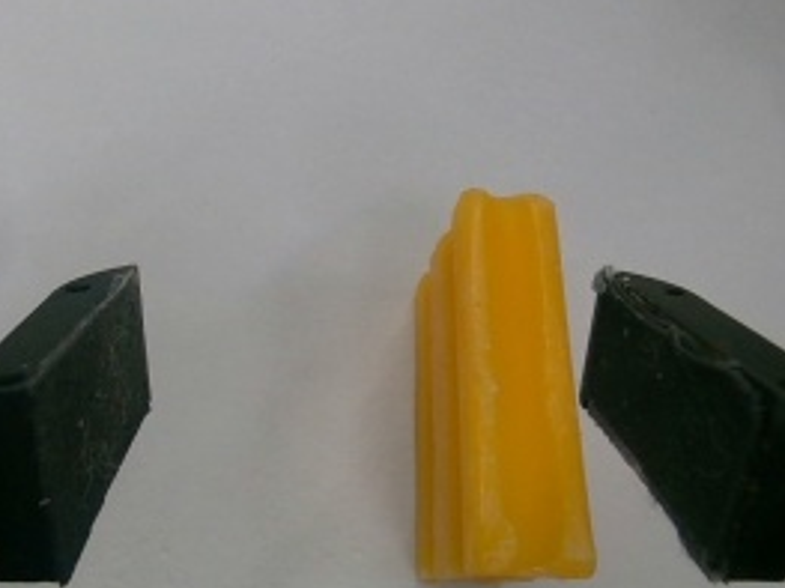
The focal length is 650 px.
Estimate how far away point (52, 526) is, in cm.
7.7
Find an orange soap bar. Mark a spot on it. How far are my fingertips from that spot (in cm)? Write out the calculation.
Where the fingertips would meet: pixel (354, 297), depth ≈ 10.8 cm
Orange soap bar: pixel (502, 496), depth ≈ 15.6 cm
Ahead = object depth − fingertip depth = 15.6 − 10.8 = 4.8 cm
Right of the fingertips ≈ 3.8 cm
Down from the fingertips ≈ 4.6 cm
Distance = √(ahead² + right² + down²) = √(4.8² + 3.8² + 4.6²) = 7.7 cm
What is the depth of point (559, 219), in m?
0.269
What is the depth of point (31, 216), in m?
0.255
